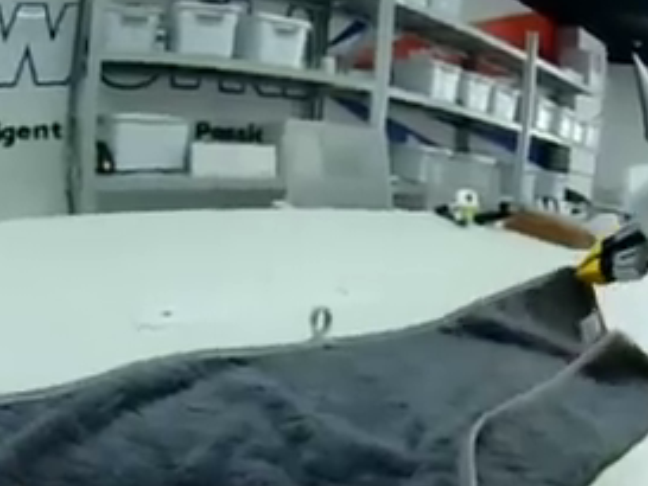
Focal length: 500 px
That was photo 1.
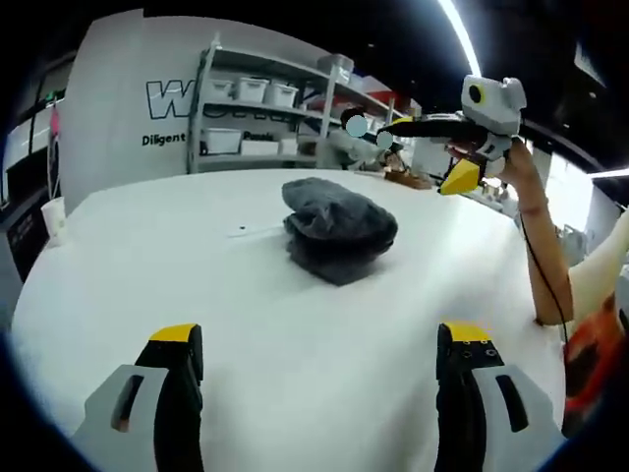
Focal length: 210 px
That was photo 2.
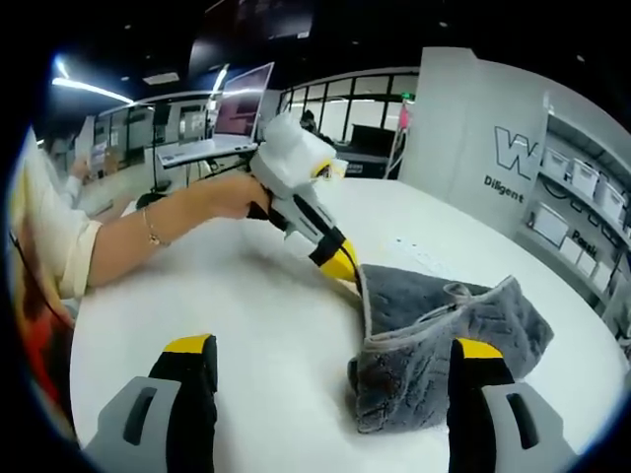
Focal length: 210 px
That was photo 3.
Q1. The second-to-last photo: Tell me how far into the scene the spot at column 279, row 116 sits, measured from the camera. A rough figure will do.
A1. about 253 cm

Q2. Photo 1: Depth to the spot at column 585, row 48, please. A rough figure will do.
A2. about 439 cm

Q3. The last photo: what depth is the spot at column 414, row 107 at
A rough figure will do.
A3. about 209 cm

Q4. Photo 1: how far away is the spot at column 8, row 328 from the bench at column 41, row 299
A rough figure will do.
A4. about 8 cm

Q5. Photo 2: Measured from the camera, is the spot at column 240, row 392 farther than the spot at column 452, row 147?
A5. no

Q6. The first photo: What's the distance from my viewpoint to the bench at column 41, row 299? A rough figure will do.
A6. about 48 cm

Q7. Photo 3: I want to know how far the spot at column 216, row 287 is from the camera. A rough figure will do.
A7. about 24 cm

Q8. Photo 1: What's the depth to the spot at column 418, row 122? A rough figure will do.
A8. about 380 cm

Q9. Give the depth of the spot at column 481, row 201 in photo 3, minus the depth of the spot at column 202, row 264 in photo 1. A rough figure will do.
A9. 122 cm

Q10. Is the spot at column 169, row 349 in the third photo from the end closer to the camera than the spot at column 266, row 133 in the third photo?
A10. no

